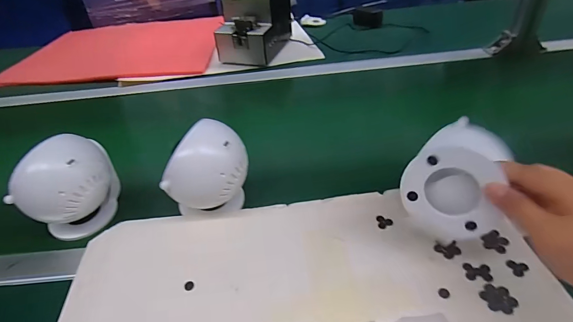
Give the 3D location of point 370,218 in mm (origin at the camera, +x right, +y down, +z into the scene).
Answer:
(99, 68, 434)

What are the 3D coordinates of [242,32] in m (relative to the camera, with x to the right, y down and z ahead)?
(-0.101, -0.287, 0.751)

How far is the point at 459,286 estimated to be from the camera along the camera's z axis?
14.56 inches

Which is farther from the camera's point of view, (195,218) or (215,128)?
(195,218)

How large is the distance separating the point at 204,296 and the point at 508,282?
30.4 centimetres

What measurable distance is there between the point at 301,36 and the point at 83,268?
0.735m

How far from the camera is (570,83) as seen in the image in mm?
1161

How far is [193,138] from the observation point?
37.9 cm

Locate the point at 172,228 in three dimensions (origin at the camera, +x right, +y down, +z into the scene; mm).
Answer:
(-144, 84, 429)

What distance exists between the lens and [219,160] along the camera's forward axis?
0.385m

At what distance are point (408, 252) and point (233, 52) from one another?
0.576 m

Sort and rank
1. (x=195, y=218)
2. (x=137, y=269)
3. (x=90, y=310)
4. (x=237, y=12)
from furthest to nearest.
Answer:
(x=237, y=12), (x=195, y=218), (x=137, y=269), (x=90, y=310)

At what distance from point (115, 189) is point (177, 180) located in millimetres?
148

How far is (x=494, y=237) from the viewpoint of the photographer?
0.407 meters

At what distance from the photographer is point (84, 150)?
0.399 meters

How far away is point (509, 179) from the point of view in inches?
12.35

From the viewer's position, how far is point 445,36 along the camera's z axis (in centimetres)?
94.2

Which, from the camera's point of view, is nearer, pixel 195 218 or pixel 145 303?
pixel 145 303

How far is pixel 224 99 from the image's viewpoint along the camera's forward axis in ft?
4.097

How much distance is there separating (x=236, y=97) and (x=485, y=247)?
3.220 feet

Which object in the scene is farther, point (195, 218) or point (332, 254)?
point (195, 218)

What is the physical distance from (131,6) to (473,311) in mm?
1152

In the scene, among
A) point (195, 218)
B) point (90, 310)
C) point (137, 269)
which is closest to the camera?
point (90, 310)
